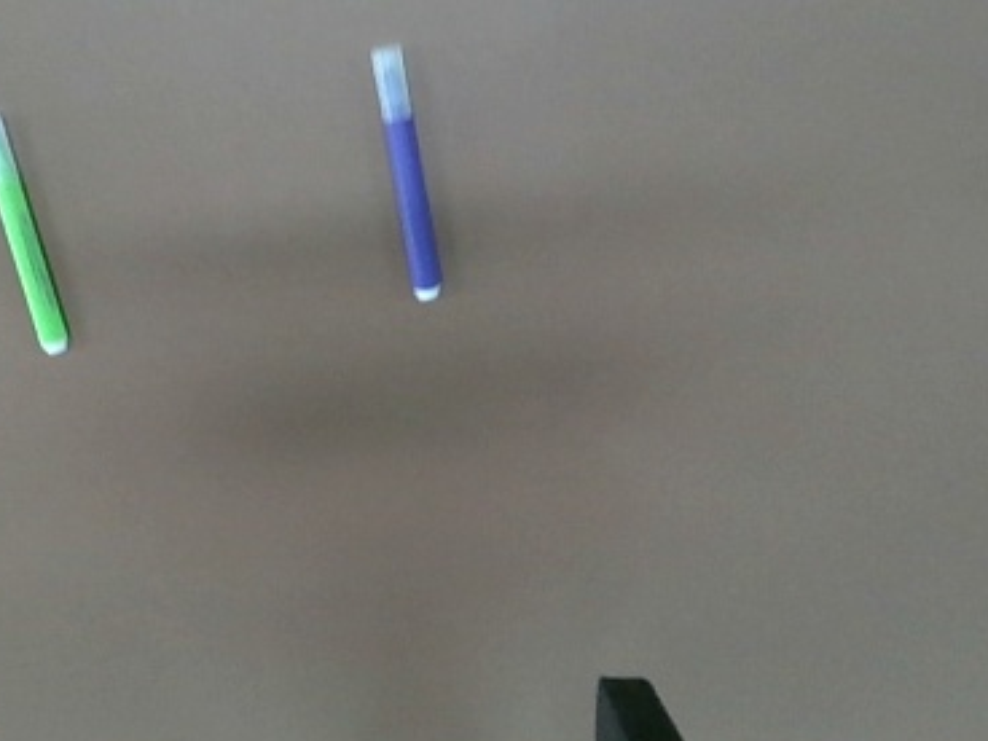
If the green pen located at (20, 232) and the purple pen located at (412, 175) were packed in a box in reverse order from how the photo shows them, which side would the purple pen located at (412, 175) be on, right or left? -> Left.
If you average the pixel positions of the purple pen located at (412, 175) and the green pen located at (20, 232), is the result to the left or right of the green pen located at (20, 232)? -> Right.
